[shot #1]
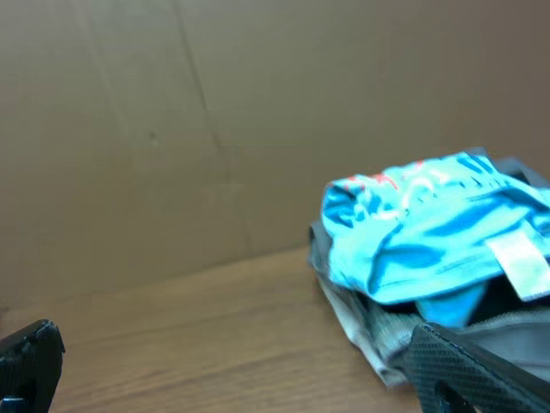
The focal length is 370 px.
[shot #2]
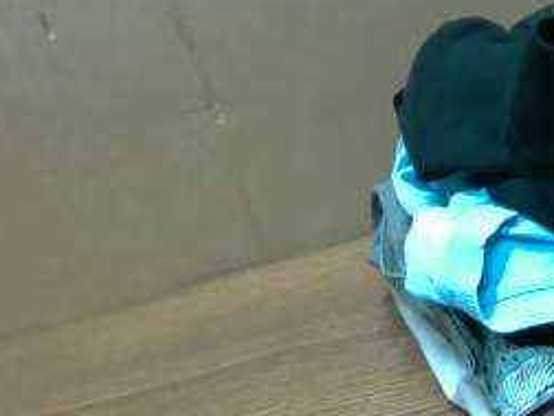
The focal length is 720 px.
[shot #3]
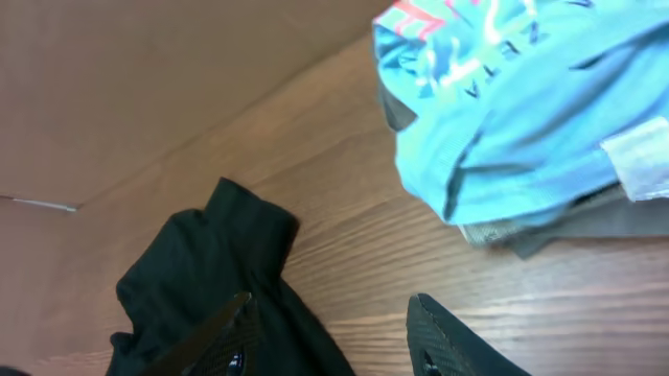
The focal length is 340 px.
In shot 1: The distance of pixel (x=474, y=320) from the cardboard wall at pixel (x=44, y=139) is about six hundred fifty-one millimetres.
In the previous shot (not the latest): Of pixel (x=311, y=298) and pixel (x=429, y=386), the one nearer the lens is pixel (x=429, y=386).
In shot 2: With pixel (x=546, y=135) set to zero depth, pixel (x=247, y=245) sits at three hundred seventy-seven millimetres.
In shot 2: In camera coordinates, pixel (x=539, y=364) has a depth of three hundred five millimetres.
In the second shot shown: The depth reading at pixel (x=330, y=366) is four hundred sixty-six millimetres.
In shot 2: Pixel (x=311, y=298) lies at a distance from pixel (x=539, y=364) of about two hundred seventy-six millimetres.
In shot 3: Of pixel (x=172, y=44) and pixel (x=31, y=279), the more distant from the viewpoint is pixel (x=31, y=279).
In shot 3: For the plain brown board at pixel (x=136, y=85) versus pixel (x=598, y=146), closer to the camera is pixel (x=598, y=146).
